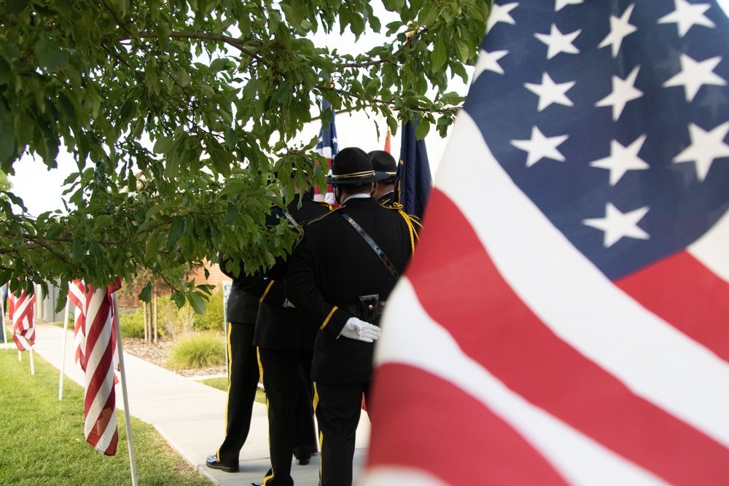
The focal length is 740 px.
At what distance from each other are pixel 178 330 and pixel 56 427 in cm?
963

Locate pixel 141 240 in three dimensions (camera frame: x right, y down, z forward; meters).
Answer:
(-0.94, -0.01, 3.11)

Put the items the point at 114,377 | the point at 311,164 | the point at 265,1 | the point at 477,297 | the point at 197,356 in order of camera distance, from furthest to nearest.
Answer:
1. the point at 197,356
2. the point at 114,377
3. the point at 311,164
4. the point at 265,1
5. the point at 477,297

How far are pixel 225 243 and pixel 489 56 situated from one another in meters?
2.17

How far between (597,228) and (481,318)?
0.23m

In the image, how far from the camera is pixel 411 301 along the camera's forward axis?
3.28 feet

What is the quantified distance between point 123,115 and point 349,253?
1.25m

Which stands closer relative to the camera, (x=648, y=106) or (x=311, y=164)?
(x=648, y=106)

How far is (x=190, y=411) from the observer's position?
8.02 m

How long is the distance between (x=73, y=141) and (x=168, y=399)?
24.9 feet

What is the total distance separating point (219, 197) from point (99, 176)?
111 cm

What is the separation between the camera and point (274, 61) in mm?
2869

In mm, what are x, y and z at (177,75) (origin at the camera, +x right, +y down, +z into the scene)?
(-755, -677, 2980)

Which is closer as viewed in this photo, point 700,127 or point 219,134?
point 700,127

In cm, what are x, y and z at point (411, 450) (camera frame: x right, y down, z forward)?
(6, 25, 88)

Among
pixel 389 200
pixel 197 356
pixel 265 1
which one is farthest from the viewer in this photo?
pixel 197 356

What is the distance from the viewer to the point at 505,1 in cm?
122

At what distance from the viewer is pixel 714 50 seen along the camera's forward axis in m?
1.12

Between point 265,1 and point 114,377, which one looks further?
point 114,377

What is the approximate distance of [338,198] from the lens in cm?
398

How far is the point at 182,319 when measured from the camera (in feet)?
55.1

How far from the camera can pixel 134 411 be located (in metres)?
8.22

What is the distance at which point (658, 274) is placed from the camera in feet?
3.42
